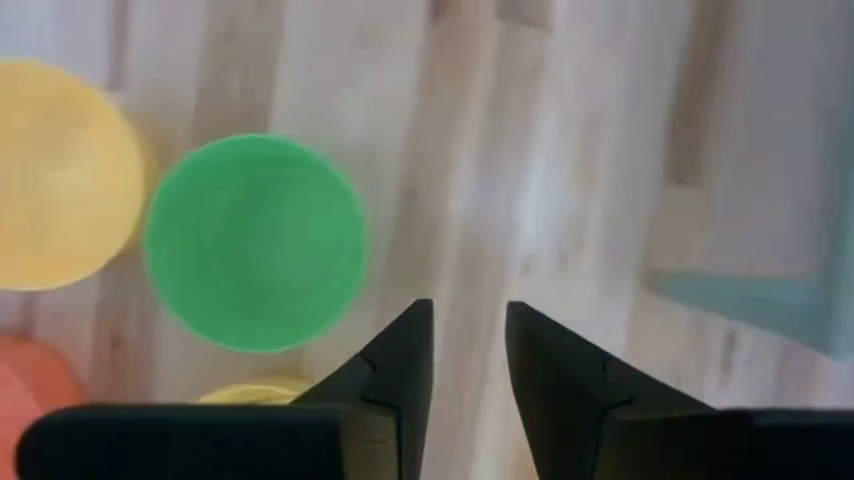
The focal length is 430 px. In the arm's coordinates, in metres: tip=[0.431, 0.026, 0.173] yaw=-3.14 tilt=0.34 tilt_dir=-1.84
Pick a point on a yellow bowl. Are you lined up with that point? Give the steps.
Yellow bowl: pixel (72, 159)
Spot straight below the gripper: (423, 261)
Gap right in the image: about -0.216 m
Gap up in the image: about 0.063 m
Image right, in the arm's axes = (cos(yaw), sin(yaw)) = (cos(-3.14), sin(-3.14)) = (-1.000, -0.002)
Image up, in the arm's axes = (-sin(yaw), cos(yaw)) = (0.002, -1.000)
Move = gap right * image right + gap up * image up = -0.216 * (-1.000, -0.002) + 0.063 * (0.002, -1.000) = (0.216, -0.063) m
Goal = tip + move = (0.431, 0.026) + (0.216, -0.063) = (0.647, -0.037) m
Length of the move = sqrt(0.216^2 + (-0.063)^2) = 0.225 m
Lined up (within 0.02 m)? 0.225 >= 0.02, so no
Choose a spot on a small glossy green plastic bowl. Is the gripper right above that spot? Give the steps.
Small glossy green plastic bowl: pixel (256, 251)
Spot straight below the gripper: (423, 261)
Gap right in the image: about -0.107 m
Gap up in the image: about 0.007 m
Image right, in the arm's axes = (cos(yaw), sin(yaw)) = (cos(-3.14), sin(-3.14)) = (-1.000, -0.002)
Image up, in the arm's axes = (-sin(yaw), cos(yaw)) = (0.002, -1.000)
Move = gap right * image right + gap up * image up = -0.107 * (-1.000, -0.002) + 0.007 * (0.002, -1.000) = (0.107, -0.007) m
Goal = tip + move = (0.431, 0.026) + (0.107, -0.007) = (0.538, 0.019) m
Length of the move = sqrt(0.107^2 + (-0.007)^2) = 0.107 m
Lined up (within 0.02 m)? 0.107 >= 0.02, so no
